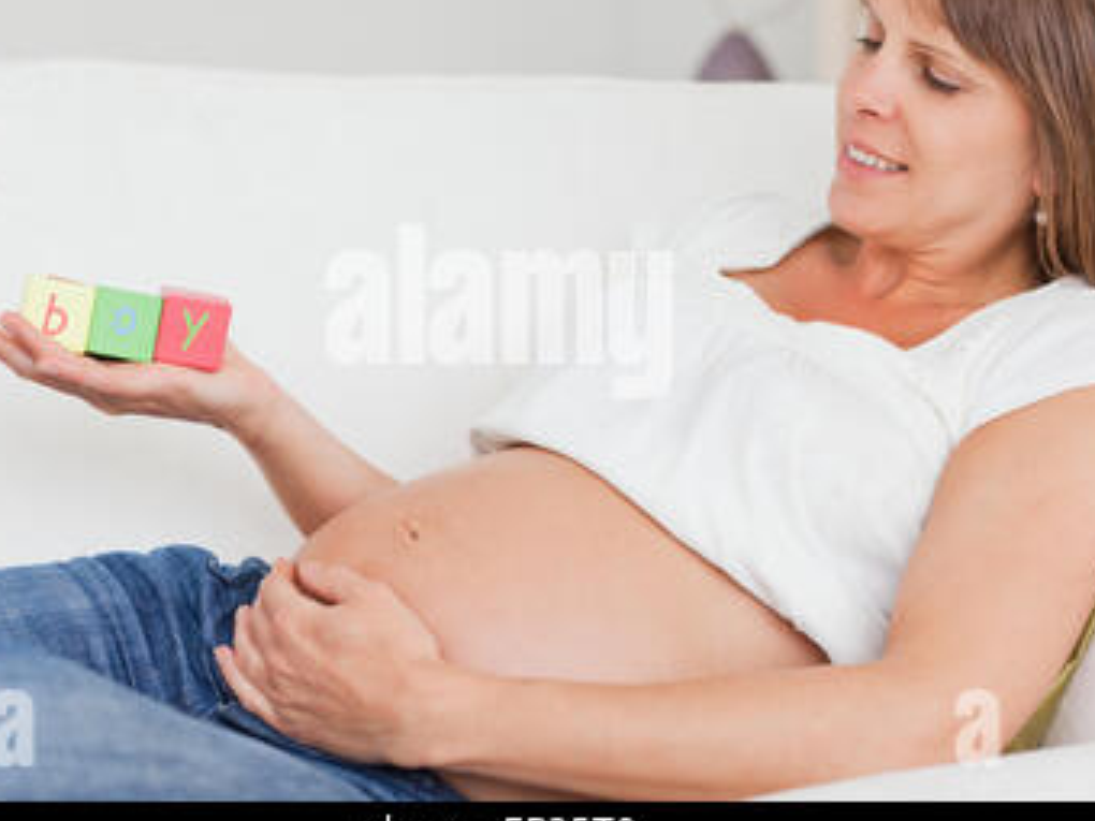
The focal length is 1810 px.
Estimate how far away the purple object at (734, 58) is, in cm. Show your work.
Opposite edges: (693, 75), (776, 75)
True size ≈ 16.3 cm
Size in the image = 776 - 693 = 83 px
Depth = focal length · true size / size in the image = 1810 · 16.3 / 83 = 355.5 cm
